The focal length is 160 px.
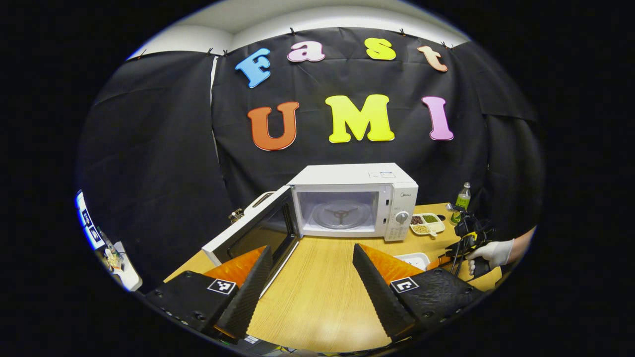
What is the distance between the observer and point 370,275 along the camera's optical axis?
9.4cm

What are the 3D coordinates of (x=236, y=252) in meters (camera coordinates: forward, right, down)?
(0.270, -0.167, 0.167)

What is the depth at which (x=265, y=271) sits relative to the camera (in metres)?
0.112

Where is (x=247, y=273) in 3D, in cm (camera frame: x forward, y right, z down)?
(8.8, -5.0, 7.5)

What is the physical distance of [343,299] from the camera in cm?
30.2

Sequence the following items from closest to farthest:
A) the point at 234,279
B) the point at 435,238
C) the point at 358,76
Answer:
the point at 234,279 < the point at 435,238 < the point at 358,76

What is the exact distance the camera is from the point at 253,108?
81.7cm

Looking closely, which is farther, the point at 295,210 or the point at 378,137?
the point at 378,137

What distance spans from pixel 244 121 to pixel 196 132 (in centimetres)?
33.0

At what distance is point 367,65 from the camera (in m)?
0.646

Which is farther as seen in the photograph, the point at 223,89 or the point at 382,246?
the point at 223,89

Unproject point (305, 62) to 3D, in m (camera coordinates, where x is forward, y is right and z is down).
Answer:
(0.690, -0.063, -0.809)

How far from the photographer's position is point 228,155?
91.0cm

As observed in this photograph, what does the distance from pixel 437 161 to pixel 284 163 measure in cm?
90.2

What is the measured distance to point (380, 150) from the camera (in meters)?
0.794

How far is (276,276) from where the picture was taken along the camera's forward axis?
1.308 feet

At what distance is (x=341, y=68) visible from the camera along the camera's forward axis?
0.681 metres

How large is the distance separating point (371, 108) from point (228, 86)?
0.935m

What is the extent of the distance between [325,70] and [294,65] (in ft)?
0.639

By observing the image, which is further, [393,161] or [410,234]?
[393,161]

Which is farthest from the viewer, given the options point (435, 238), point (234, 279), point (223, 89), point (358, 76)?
point (223, 89)

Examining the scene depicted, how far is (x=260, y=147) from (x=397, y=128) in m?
0.789

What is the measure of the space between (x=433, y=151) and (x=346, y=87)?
643 mm
